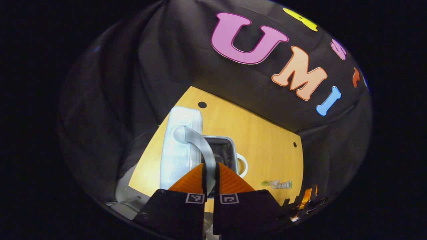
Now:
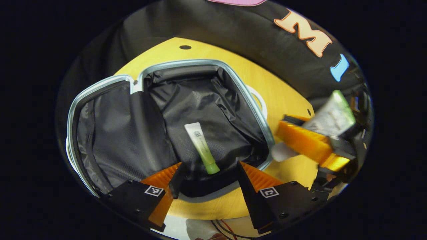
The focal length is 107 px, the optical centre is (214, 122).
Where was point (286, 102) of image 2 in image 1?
[273, 143]
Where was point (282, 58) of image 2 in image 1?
[274, 108]
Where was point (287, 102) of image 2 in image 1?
[274, 142]
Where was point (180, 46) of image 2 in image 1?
[198, 103]
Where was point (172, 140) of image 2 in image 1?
hidden
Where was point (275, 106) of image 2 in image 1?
[263, 148]
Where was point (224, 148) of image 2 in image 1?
hidden
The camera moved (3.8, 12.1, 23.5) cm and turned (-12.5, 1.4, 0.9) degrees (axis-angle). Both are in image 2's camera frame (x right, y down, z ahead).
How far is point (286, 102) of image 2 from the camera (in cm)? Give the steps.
In image 1: (273, 143)
Lens distortion: too large to triangulate
Estimated depth ≈ 42.8 cm
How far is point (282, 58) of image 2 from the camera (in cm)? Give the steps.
In image 1: (274, 108)
Lens distortion: too large to triangulate
Estimated depth ≈ 36.7 cm
